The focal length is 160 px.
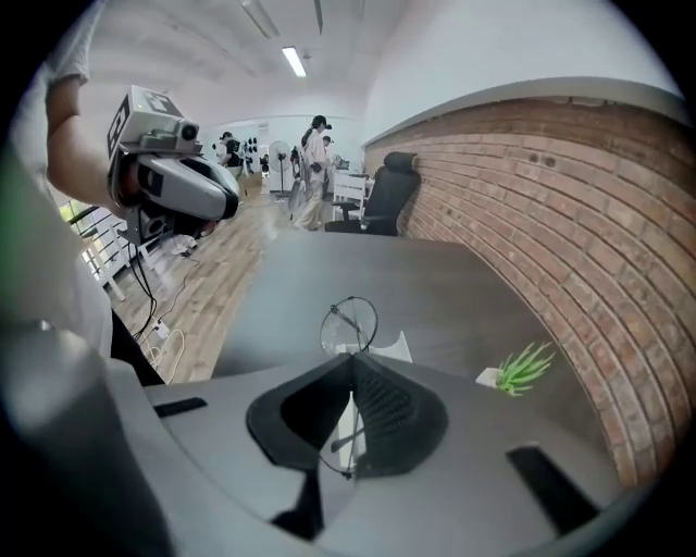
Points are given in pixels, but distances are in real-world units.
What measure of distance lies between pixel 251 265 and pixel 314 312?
1.688 m

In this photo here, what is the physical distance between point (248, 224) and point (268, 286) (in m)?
2.843

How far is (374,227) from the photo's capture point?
1.479 m

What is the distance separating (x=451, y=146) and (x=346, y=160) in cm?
383.4

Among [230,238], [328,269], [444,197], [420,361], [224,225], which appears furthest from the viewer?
[224,225]

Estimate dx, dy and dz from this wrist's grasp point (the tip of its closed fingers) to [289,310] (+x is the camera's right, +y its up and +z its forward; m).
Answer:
(-0.115, -0.021, 0.195)

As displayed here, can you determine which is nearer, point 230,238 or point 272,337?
point 272,337

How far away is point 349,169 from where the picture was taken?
3.971 meters

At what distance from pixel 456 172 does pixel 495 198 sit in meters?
0.350

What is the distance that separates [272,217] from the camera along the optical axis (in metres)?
2.910

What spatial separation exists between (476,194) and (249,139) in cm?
526.5

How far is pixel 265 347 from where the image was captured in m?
0.234

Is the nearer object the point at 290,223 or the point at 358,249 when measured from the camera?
the point at 358,249

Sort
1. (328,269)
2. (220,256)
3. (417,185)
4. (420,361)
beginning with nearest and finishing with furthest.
(420,361) → (328,269) → (417,185) → (220,256)

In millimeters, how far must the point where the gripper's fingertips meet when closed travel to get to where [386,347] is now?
186

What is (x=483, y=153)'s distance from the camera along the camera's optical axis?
1.817 feet

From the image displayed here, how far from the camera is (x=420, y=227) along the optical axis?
1200 millimetres

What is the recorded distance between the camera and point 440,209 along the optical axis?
0.941 metres

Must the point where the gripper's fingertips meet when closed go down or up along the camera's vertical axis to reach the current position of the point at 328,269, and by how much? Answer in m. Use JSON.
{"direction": "up", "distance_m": 0.062}

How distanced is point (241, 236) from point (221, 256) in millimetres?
563

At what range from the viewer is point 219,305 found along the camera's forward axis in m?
1.143

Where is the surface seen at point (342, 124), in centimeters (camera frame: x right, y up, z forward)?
(-27.6, 371.9, 329.1)

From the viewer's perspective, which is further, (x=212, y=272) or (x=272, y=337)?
(x=212, y=272)

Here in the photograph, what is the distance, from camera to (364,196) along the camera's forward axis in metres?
1.794

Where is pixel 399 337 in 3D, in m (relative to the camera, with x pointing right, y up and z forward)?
(0.085, -0.119, 0.281)

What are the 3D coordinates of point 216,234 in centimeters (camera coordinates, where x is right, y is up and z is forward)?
(-215.7, 60.4, 213.1)

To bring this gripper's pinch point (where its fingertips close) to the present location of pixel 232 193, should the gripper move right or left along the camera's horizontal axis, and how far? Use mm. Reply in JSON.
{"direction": "left", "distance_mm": 89}
